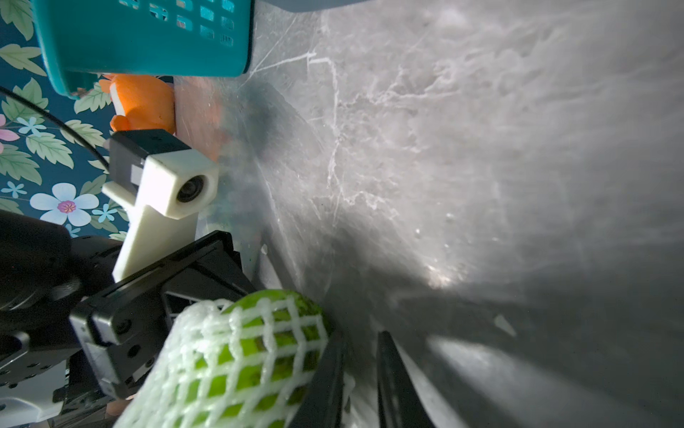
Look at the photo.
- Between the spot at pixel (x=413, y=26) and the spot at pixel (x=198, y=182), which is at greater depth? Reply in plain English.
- That's the spot at pixel (x=198, y=182).
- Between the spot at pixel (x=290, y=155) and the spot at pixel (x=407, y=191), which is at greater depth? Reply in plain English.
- That's the spot at pixel (x=290, y=155).
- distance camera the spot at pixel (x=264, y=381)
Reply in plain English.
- That's 3.4 inches.
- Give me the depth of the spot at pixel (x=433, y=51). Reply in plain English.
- That's 3.3 inches.
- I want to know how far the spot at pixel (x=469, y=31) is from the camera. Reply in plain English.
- Approximately 3.0 inches.
